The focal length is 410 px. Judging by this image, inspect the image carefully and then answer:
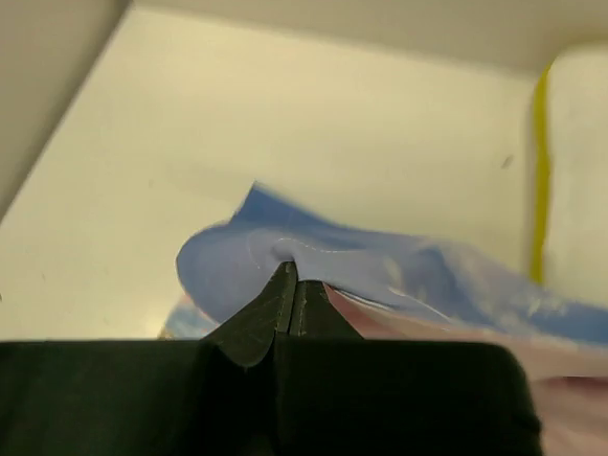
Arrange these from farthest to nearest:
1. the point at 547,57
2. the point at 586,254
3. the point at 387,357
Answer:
the point at 547,57, the point at 586,254, the point at 387,357

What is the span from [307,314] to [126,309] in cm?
41.0

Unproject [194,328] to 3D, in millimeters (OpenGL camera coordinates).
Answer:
(-115, -106, -426)

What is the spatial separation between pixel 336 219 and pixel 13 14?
438mm

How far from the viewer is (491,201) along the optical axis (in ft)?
1.623

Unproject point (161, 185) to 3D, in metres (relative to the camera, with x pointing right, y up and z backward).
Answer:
(-0.180, 0.054, -0.517)

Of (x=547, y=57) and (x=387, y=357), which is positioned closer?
(x=387, y=357)

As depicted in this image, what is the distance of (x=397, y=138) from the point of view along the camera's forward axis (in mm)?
538

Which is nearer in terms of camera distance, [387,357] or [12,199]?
[387,357]

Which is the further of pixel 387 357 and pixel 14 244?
pixel 14 244

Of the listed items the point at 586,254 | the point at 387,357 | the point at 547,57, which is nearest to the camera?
the point at 387,357

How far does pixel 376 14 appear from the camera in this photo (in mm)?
520

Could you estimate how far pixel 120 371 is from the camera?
3.1 centimetres

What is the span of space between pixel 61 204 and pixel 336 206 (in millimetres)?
347

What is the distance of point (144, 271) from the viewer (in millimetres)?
466

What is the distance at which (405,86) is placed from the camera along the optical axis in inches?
22.59

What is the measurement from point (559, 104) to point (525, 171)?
3.53 inches

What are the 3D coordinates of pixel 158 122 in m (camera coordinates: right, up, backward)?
(-0.199, 0.145, -0.560)

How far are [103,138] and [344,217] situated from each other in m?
0.346

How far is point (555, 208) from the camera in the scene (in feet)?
1.295

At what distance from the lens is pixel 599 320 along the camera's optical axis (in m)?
0.321

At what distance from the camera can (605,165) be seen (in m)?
0.402
